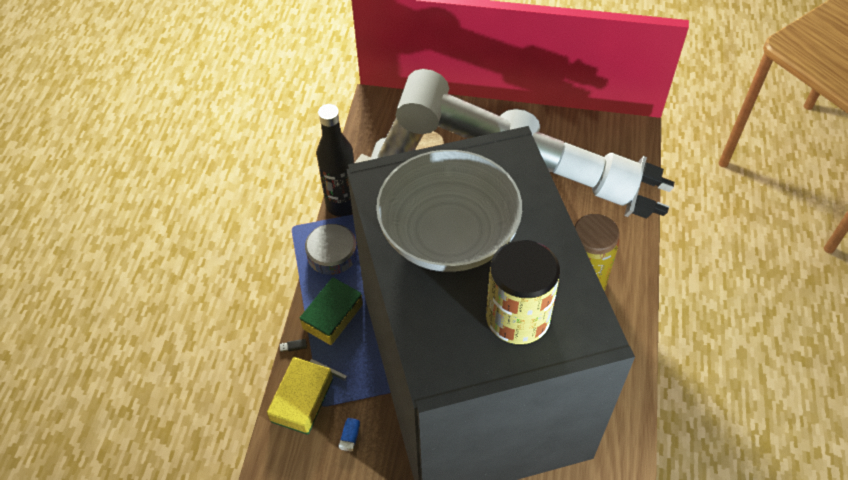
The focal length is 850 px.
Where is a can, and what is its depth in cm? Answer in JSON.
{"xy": [521, 291], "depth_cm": 88.4}
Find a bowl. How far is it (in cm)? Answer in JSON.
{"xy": [449, 209], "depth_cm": 107.9}
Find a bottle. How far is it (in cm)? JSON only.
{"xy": [334, 163], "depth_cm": 136.3}
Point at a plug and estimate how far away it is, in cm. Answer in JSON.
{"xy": [293, 345], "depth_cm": 132.6}
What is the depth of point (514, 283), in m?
0.889
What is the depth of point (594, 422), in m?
1.099
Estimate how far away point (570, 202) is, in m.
1.488
